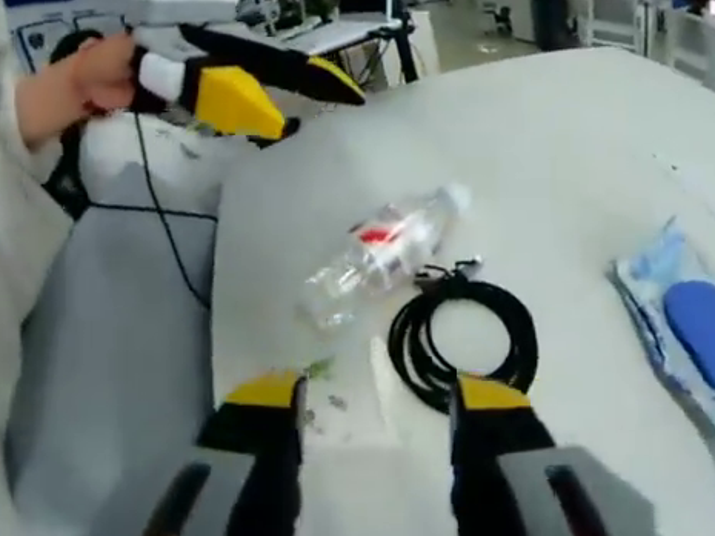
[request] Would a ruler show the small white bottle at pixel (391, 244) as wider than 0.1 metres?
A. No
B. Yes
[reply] A
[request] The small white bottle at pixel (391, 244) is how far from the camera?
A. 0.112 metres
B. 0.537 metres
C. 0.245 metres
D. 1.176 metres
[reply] C
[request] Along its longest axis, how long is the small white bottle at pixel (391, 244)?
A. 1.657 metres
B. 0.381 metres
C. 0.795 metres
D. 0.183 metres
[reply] D
